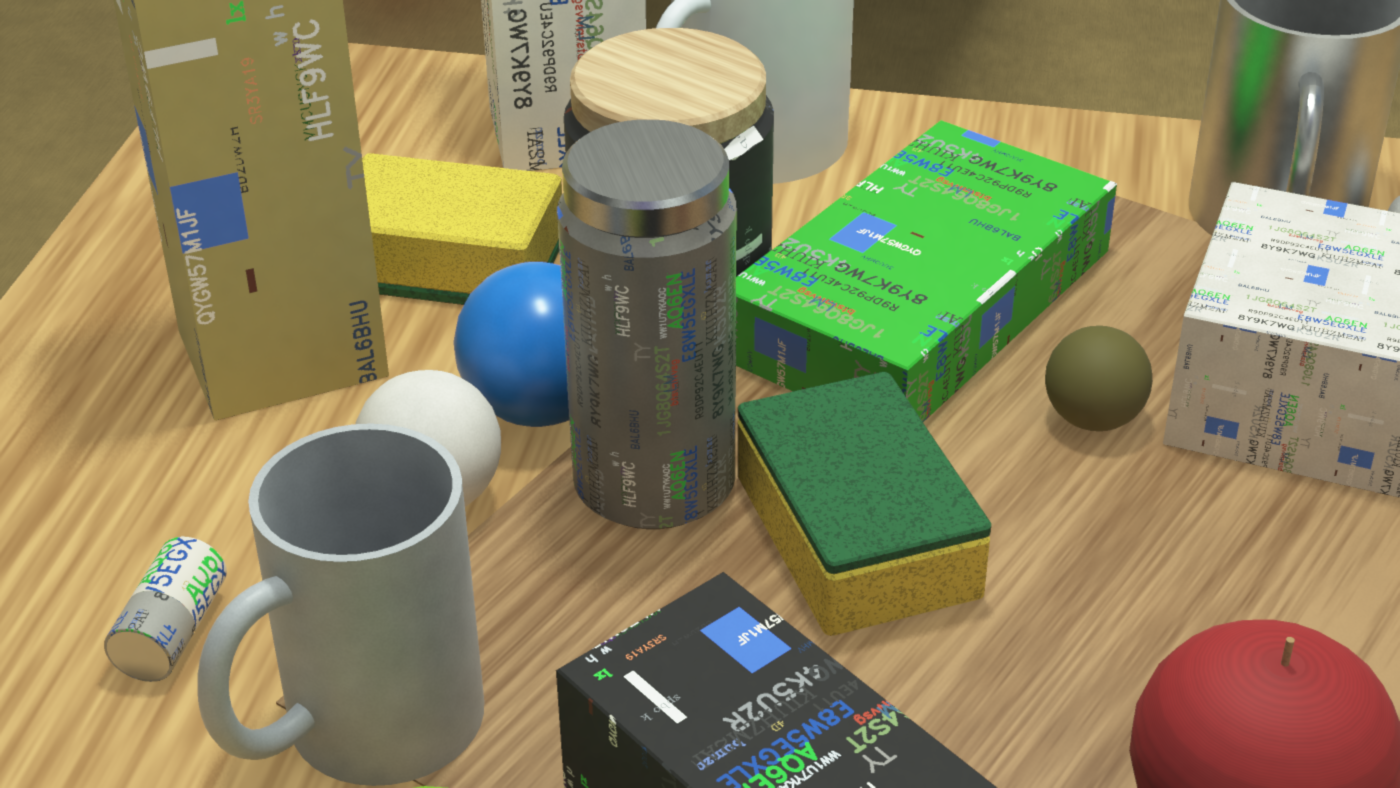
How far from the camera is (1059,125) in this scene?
41.59 inches

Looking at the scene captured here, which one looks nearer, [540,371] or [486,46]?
[540,371]

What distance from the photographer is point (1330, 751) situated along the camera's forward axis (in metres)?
0.634

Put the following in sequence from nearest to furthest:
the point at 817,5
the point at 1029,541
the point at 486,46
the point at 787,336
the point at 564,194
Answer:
the point at 564,194
the point at 1029,541
the point at 787,336
the point at 817,5
the point at 486,46

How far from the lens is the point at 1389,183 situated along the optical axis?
3.319ft

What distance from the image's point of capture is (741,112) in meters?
0.857

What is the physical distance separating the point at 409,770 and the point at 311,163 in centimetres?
24.8

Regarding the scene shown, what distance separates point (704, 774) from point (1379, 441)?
335 mm

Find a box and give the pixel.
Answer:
(922, 268)

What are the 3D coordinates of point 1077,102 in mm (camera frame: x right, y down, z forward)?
(425, -328, 2385)

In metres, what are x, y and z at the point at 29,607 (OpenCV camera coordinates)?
(-0.250, 0.079, 0.788)

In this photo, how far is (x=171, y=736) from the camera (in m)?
0.736

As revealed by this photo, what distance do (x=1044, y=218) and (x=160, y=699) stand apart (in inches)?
16.64

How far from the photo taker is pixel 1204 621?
776mm

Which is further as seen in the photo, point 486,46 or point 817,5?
point 486,46

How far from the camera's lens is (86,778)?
0.722m

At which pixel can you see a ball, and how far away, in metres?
(1098, 378), 0.835 metres

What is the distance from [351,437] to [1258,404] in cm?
35.6

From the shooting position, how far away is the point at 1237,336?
2.665ft
